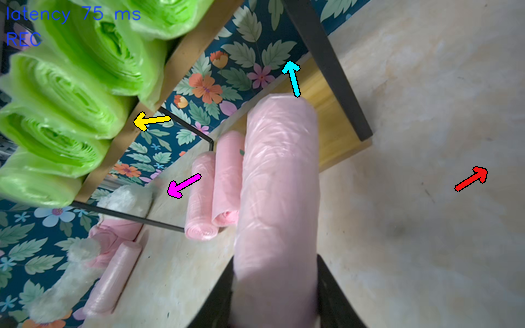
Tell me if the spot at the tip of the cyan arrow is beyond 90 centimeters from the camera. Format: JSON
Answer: {"result": false}
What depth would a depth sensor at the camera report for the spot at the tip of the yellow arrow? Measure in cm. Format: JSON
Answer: {"result_cm": 13.8}
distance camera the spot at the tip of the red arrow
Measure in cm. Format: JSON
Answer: {"result_cm": 13.2}
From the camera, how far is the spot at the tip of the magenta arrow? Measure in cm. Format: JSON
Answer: {"result_cm": 50.6}
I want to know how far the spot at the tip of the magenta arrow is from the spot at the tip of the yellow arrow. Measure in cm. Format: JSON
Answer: {"result_cm": 42.4}
